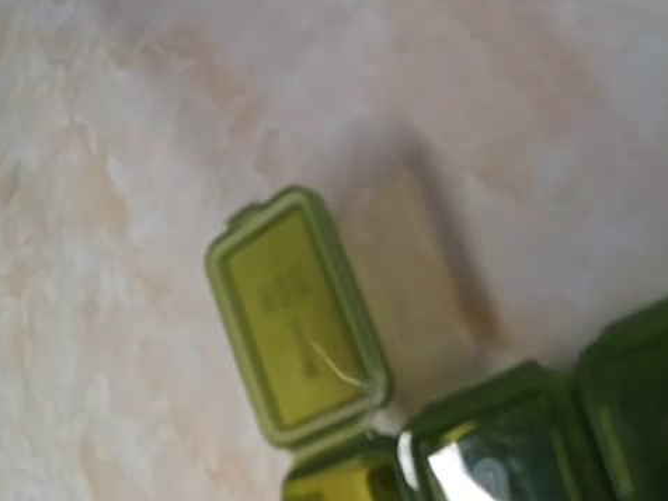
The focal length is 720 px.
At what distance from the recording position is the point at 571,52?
0.376ft

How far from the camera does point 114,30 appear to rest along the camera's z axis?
21.1 centimetres

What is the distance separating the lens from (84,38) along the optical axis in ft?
0.730

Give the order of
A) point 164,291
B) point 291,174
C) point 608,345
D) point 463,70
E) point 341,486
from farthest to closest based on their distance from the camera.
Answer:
point 164,291 → point 291,174 → point 463,70 → point 341,486 → point 608,345

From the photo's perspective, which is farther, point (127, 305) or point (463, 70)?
point (127, 305)

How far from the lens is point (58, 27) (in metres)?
0.238

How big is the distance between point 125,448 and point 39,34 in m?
0.155

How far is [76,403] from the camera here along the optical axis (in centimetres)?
20.3

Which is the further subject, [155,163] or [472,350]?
[155,163]

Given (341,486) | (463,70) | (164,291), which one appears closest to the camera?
(341,486)

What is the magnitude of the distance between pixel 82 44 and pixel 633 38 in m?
0.178

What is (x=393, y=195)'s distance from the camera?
13.6 centimetres

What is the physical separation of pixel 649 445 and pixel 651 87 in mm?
58

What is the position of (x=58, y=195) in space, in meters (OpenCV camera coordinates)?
(-0.089, -0.018, 0.222)

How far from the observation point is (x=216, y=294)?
0.131m

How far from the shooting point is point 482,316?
0.121 meters

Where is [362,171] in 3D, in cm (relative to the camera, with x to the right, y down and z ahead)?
(0.6, -1.6, 14.1)

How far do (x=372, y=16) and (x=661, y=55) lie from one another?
0.061m

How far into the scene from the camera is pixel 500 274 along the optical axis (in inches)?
4.71

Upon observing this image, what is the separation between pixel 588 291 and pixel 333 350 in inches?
1.65

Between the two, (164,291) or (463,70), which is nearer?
(463,70)

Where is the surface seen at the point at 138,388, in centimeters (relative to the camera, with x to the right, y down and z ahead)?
(-5.2, 3.6, 18.3)

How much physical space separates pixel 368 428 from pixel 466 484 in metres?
0.023
